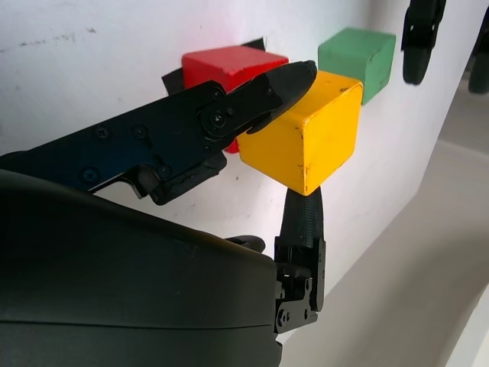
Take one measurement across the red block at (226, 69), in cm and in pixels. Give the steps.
Physical size ~ 6.2 cm
Opposite edges: (183, 75), (287, 61)
Size in the image = sqrt((287 - 183)**2 + (75 - 61)**2) = 105 px
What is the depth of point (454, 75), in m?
0.67
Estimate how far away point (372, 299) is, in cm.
86.7
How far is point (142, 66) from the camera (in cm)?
16.4
